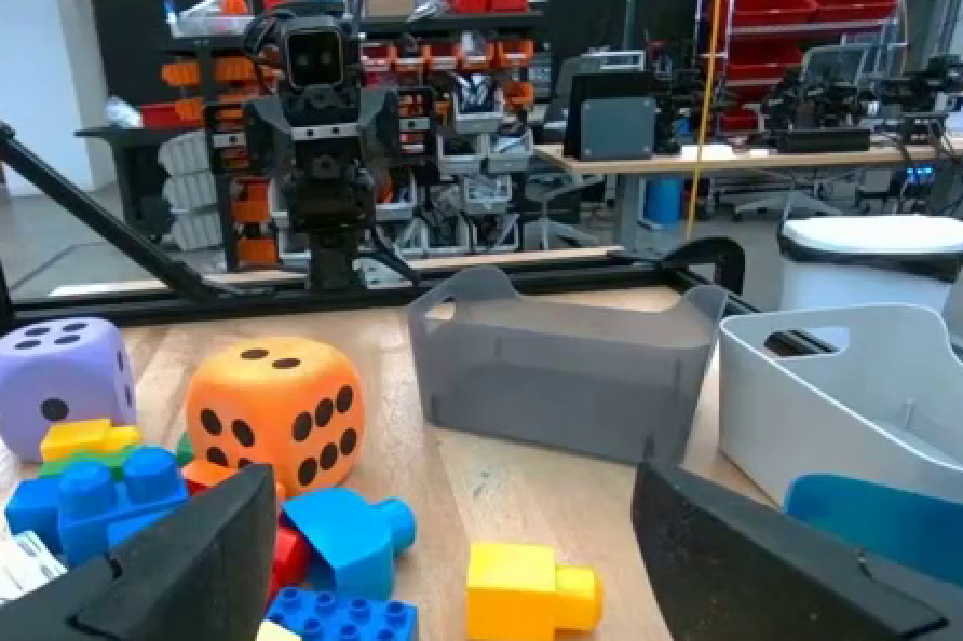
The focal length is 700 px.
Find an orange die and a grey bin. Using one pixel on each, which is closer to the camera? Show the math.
Orange die: pixel (275, 402), depth ≈ 38.0 cm
Grey bin: pixel (562, 376), depth ≈ 42.5 cm
Depths: 38.0 < 42.5
Closer: orange die
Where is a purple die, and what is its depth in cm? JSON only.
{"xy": [59, 378], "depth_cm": 45.0}
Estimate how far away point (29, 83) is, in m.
4.19
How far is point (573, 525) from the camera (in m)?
0.38
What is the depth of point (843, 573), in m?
0.07
